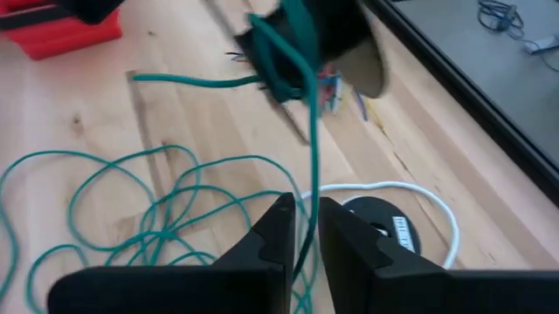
### How far sideways must you move the gripper to be aligned with the small black spool at pixel (x=373, y=209)?
(A) 6.1 cm to the left
(B) 6.1 cm to the right
B

### Say whether the arm needs to shift left or right to align with the red box at pixel (x=49, y=38).
(A) left
(B) right
A

### Which way, up or down in its own camera frame, should the end effector shift to point directly at the small black spool at pixel (x=373, y=209)?
(A) up
(B) down
B

